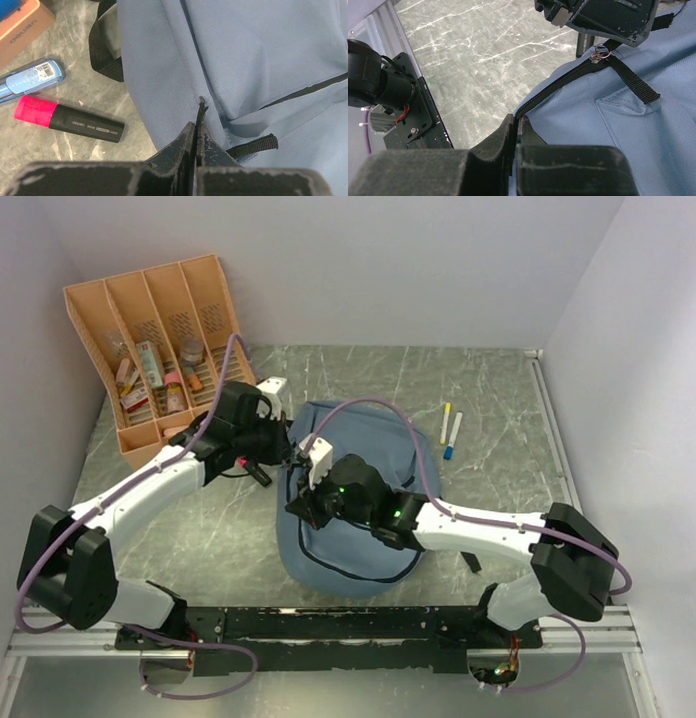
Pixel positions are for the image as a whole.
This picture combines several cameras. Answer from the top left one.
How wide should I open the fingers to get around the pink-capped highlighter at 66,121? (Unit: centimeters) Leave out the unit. 2.7
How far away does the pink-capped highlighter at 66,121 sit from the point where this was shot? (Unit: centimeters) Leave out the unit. 22.8
